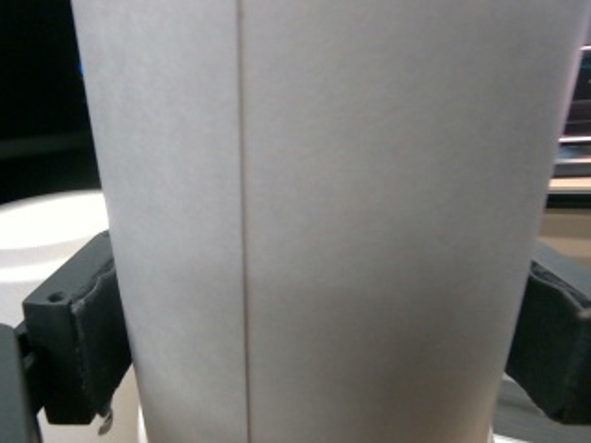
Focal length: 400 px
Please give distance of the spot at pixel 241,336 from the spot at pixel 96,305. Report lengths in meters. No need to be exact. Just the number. 0.03
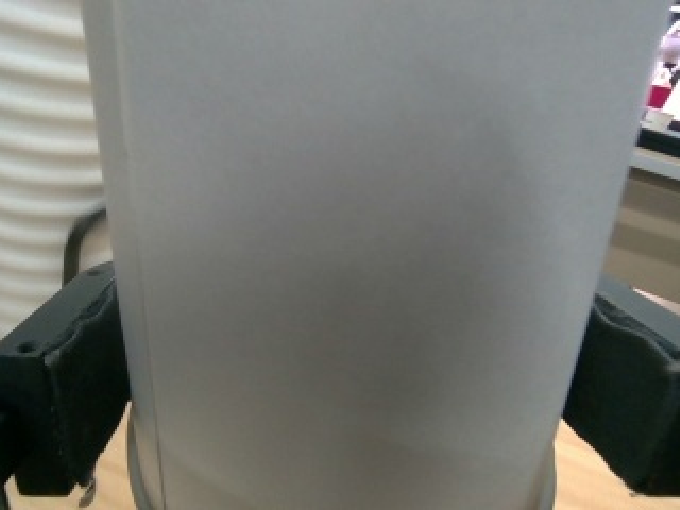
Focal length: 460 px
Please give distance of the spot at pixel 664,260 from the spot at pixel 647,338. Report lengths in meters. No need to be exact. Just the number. 1.79
